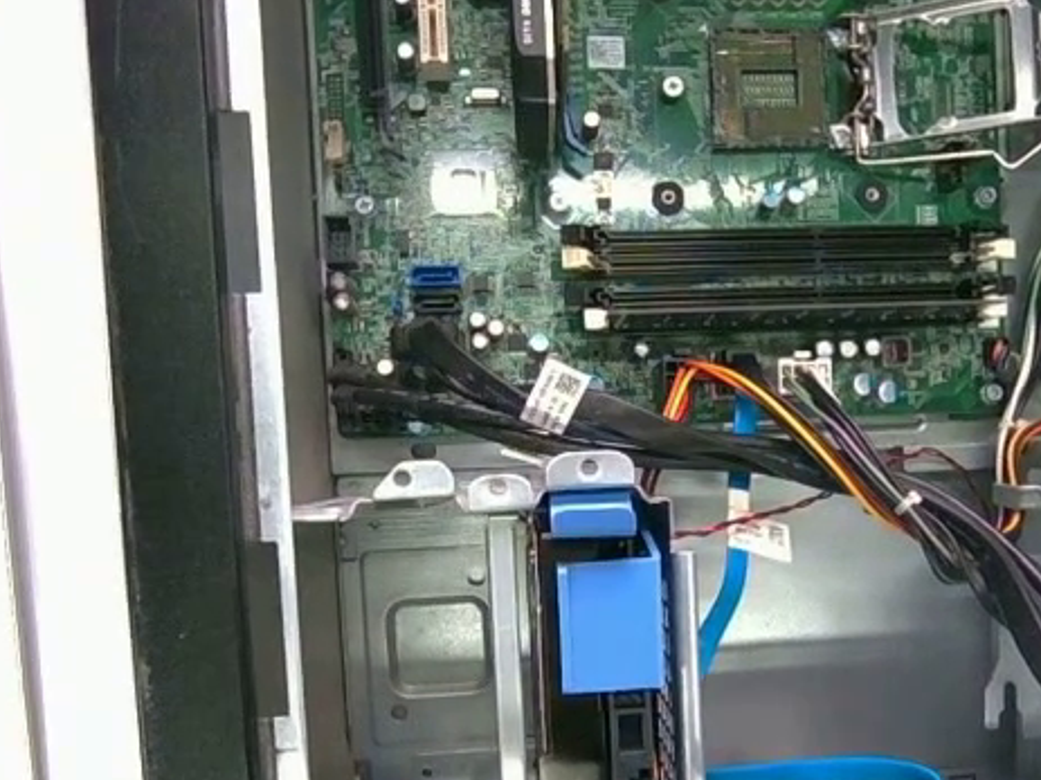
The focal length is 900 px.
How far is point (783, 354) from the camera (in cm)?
31.5
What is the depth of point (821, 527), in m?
0.347
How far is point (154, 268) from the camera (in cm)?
15.0
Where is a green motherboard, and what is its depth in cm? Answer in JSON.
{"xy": [702, 79], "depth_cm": 31.6}
